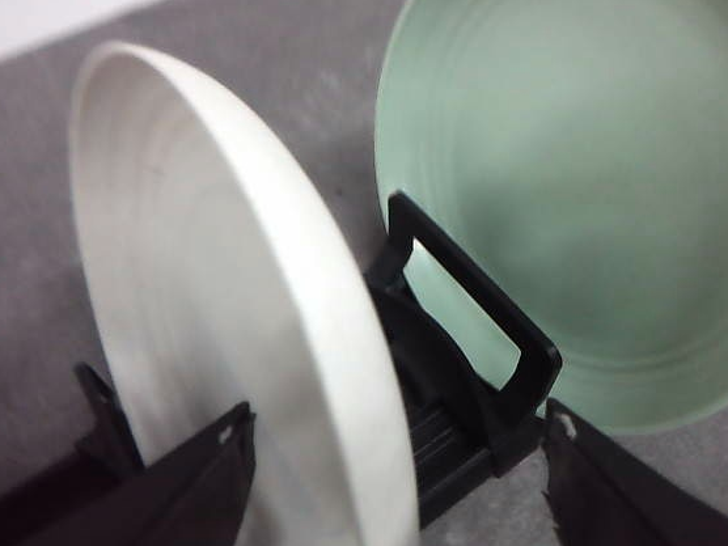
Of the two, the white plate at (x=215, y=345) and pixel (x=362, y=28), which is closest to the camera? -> the white plate at (x=215, y=345)
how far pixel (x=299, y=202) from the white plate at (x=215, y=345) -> 10.4 cm
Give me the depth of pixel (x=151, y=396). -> 25.6 cm
